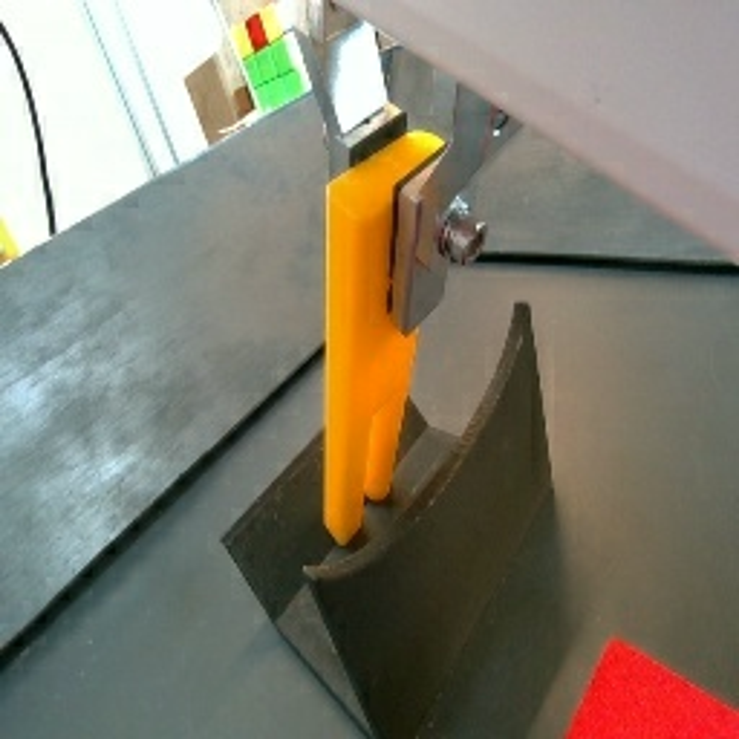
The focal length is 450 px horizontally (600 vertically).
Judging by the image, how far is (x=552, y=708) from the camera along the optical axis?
0.154 meters

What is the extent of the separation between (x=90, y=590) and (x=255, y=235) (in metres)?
0.253

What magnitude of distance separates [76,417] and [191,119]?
0.301 metres

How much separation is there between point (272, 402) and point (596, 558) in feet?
0.845

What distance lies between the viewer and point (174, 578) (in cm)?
26.9

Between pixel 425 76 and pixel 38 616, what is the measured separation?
0.505 m

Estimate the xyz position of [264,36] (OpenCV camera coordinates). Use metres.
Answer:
(-0.242, -0.631, 1.121)

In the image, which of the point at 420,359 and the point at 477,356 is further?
the point at 420,359

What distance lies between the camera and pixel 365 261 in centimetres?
12.9

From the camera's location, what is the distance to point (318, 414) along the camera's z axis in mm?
338

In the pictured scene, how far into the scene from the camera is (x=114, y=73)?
1.507 feet

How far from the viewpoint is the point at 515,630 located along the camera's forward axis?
176mm

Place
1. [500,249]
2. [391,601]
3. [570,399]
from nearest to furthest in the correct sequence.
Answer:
[391,601]
[570,399]
[500,249]

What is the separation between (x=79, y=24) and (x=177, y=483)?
37.1 centimetres

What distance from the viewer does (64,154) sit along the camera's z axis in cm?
45.0

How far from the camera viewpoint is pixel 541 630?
0.567ft

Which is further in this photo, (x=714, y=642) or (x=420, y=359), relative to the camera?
(x=420, y=359)

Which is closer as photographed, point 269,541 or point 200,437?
point 269,541

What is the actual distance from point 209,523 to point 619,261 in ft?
1.043

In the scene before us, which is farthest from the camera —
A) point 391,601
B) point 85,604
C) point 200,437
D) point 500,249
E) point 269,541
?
point 500,249

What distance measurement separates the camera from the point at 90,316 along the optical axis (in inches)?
13.96

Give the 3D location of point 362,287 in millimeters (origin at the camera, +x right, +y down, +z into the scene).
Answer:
(0, -19, 134)

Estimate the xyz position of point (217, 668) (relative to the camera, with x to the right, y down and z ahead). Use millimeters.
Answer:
(-68, 106, 215)
